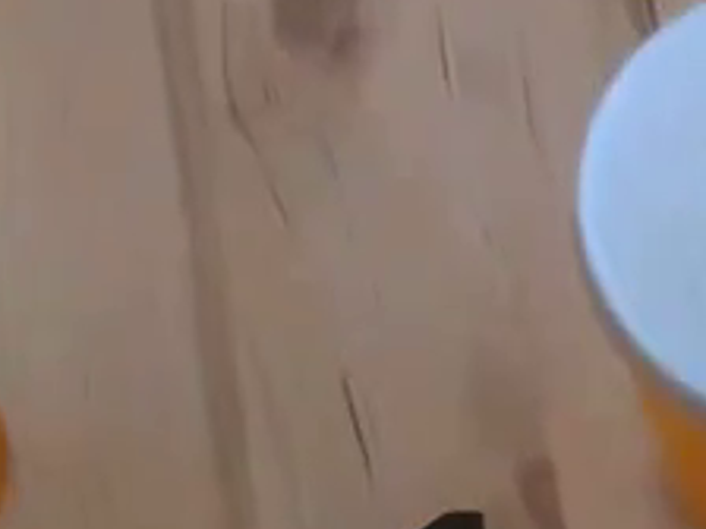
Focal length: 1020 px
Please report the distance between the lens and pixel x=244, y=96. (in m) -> 0.204 m
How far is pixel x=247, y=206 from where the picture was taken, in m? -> 0.191 m
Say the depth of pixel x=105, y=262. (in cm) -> 19.5 cm
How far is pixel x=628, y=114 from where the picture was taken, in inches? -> 3.5 in
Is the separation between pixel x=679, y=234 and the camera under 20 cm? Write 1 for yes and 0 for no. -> 1
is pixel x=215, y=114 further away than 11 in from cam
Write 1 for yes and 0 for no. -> 0
